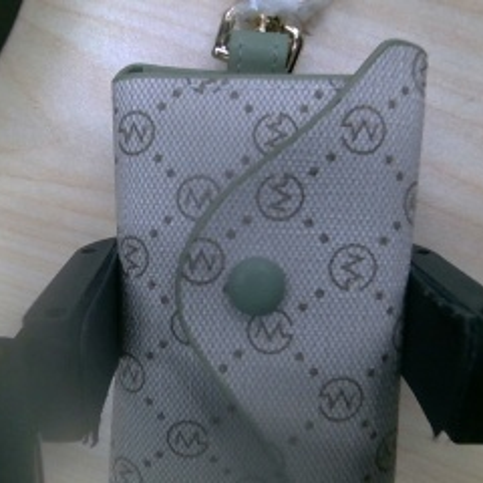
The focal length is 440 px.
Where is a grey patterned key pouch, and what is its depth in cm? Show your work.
Position in the image: (268, 157)
Opposite edges: (120, 260), (408, 262)
Apparent size = sqrt((408 - 120)^2 + (262 - 260)^2) = 288 px
True size ≈ 5.3 cm
Distance from the camera = focal length * true size / apparent size = 440 * 5.3 / 288 = 8.1 cm
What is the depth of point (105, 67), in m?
0.110
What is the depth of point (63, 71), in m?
0.111
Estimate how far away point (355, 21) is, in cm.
10.4
